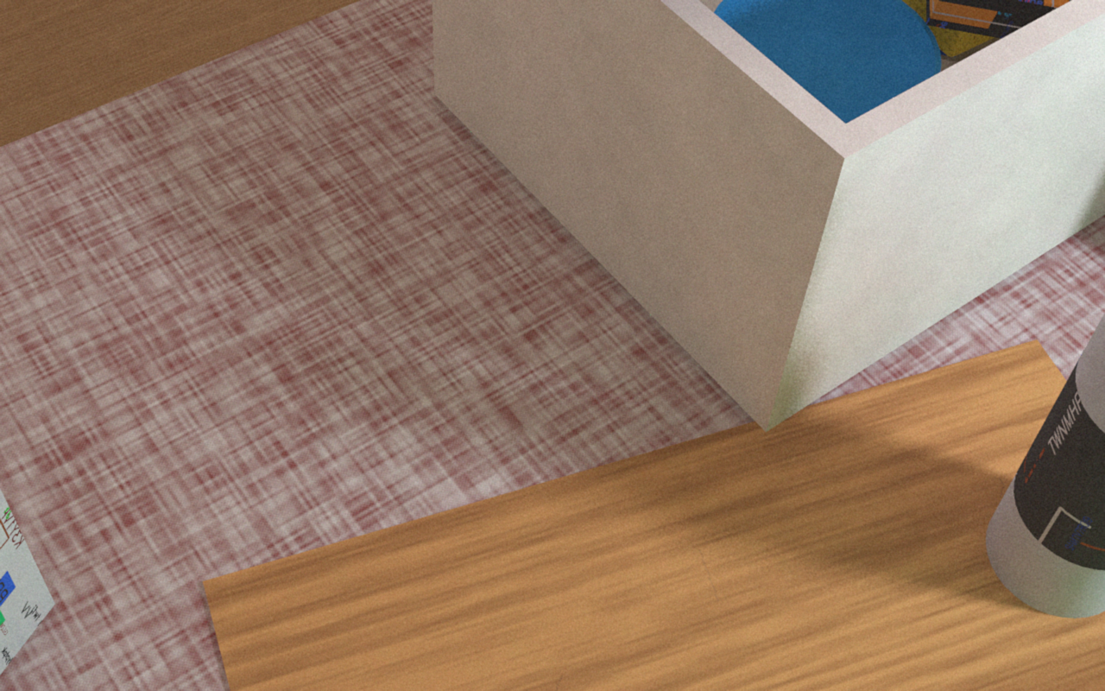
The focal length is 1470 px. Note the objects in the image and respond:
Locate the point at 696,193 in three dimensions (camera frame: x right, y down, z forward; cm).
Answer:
(5.9, -6.2, 60.2)

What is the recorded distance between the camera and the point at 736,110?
0.55 metres

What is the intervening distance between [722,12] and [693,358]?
0.21 m

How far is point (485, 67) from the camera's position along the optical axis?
0.70 m

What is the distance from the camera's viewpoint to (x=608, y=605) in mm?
591

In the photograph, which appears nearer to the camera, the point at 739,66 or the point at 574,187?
the point at 739,66

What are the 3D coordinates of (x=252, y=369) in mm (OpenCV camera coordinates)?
(-134, 11, 656)

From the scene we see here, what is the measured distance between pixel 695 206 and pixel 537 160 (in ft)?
0.40

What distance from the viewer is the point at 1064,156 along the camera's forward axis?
0.65 meters

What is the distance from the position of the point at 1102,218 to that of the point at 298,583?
437 mm

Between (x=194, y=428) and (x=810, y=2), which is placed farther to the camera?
(x=810, y=2)

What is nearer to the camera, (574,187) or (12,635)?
(12,635)

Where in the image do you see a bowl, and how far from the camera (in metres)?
[840,47], 0.794 metres

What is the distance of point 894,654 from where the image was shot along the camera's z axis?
0.58 metres

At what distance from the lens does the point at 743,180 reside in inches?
22.40

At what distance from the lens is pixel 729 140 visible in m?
0.56

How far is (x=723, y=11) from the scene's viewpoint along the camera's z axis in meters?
0.78

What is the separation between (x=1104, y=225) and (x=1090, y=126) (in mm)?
109
